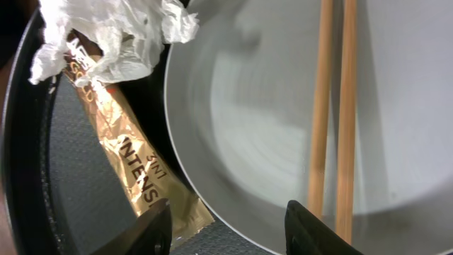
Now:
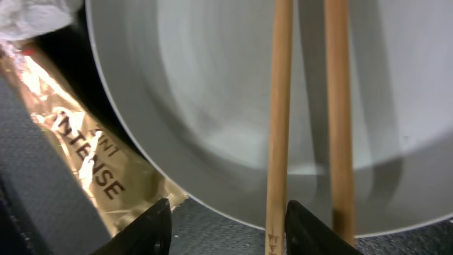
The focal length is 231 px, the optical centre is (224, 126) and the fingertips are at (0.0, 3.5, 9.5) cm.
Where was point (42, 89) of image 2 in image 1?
[114, 119]
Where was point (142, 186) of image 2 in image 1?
[179, 207]
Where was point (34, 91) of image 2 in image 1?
[106, 119]
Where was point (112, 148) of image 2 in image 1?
[161, 172]
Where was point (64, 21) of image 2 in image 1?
[145, 73]
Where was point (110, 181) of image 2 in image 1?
[155, 199]
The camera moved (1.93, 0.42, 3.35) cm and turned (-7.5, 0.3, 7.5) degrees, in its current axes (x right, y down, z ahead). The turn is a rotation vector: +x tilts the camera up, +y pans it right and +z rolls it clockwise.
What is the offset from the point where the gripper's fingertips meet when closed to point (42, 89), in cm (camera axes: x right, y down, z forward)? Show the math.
Match in image 1: (114, 119)
Lens distortion: small
With the camera's turn undone = (114, 119) rotated by (7.5, -0.3, -7.5) degrees = (110, 103)
Disparity in x = 110 - 42 = 68 px
Pixels from centre = 110 - 224 = -114 px
Depth = (focal length * move right - pixels from centre * move ahead) / disparity = (231 * 1.93 - (-114) * 3.35) / 68 = (445.83 - (-381.9)) / 68 = 827.73 / 68 = 12.2 cm
Right of the camera = (x - centre x) * depth / focal length = (42 - 224) * 12.2 / 231 = -9.6 cm
Down from the camera = (y - centre y) * depth / focal length = (89 - 126) * 12.2 / 231 = -2.0 cm
Offset = (right, down, depth) - fingertips = (-9.6, -2.0, 12.2) - (0.0, 3.5, 9.5) = (-9.6, -5.5, 2.7) cm
Between the fingers? no
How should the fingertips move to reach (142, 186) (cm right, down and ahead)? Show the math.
Match in image 1: (179, 207)
Lens distortion: small
With the camera's turn undone = (179, 207) rotated by (7.5, -0.3, -7.5) degrees = (188, 179)
Disparity in x = 188 - 142 = 46 px
Pixels from centre = 188 - 224 = -36 px
Depth = (focal length * move right - pixels from centre * move ahead) / disparity = (231 * 1.93 - (-36) * 3.35) / 46 = (445.83 - (-120.6)) / 46 = 566.43 / 46 = 12.3 cm
Right of the camera = (x - centre x) * depth / focal length = (142 - 224) * 12.3 / 231 = -4.4 cm
Down from the camera = (y - centre y) * depth / focal length = (186 - 126) * 12.3 / 231 = 3.2 cm
Offset = (right, down, depth) - fingertips = (-4.4, 3.2, 12.3) - (0.0, 3.5, 9.5) = (-4.4, -0.3, 2.8) cm
Between the fingers? no
